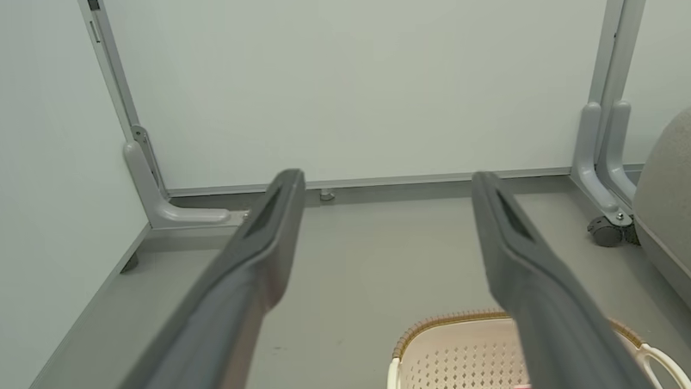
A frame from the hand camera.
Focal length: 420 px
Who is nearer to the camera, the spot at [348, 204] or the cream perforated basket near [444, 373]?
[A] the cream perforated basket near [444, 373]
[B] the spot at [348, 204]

[A]

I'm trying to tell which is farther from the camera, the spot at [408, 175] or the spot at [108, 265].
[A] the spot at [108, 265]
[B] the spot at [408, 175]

[B]

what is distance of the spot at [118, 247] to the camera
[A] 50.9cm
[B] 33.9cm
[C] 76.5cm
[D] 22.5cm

[C]

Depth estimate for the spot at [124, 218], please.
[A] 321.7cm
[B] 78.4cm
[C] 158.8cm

[B]

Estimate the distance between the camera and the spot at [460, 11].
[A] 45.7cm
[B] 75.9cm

[B]

